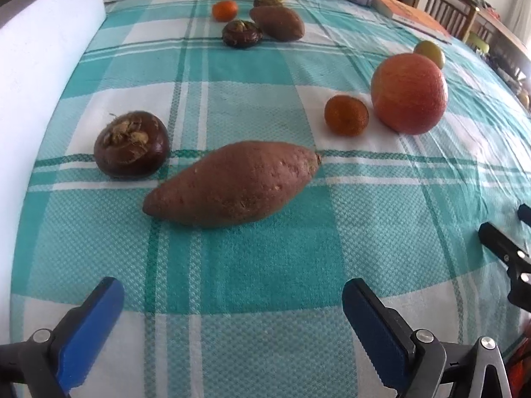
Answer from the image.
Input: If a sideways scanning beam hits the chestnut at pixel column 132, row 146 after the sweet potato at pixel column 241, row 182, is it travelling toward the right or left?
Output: left
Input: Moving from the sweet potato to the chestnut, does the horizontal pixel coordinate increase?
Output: no
